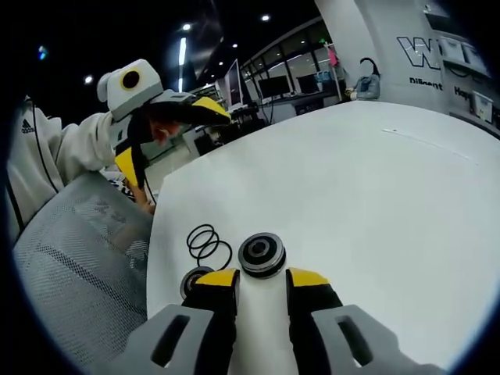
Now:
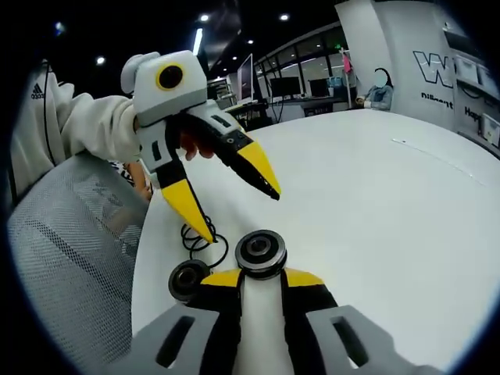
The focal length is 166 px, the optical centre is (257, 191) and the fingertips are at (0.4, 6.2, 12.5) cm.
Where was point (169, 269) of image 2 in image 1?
[179, 277]
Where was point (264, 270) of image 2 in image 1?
[264, 270]
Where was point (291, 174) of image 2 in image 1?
[285, 175]
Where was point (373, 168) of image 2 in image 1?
[365, 161]
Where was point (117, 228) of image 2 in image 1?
[123, 244]
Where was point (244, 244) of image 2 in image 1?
[246, 248]
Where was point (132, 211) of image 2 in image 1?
[136, 227]
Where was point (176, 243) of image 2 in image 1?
[183, 253]
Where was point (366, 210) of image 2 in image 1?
[359, 204]
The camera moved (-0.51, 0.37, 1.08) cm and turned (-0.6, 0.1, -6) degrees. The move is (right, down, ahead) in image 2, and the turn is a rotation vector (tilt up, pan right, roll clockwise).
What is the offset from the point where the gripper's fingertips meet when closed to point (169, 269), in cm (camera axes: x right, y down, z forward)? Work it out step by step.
Match in image 1: (179, 277)
Lens distortion: too large to triangulate
Depth ≈ 14.2 cm
Right of the camera ≈ -9.2 cm
Down from the camera ≈ 8.1 cm
Offset = (right, down, depth) − fingertips = (-9.2, 8.1, 14.2) − (0.4, 6.2, 12.5) = (-9.6, 1.9, 1.7) cm
Between the fingers? no
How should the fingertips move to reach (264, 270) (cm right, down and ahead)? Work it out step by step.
Match in image 1: (264, 270)
Lens distortion: small
Without the rotation = (264, 270) rotated by (0.6, -0.1, 6) degrees = (256, 268)
Shift in x = 256 − 264 = -8 px, too small to triangulate
Depth ≈ 11.2 cm
Right of the camera ≈ 0.5 cm
Down from the camera ≈ 5.8 cm
Offset = (right, down, depth) − fingertips = (0.5, 5.8, 11.2) − (0.4, 6.2, 12.5) = (0.1, -0.4, -1.3) cm
Between the fingers? yes
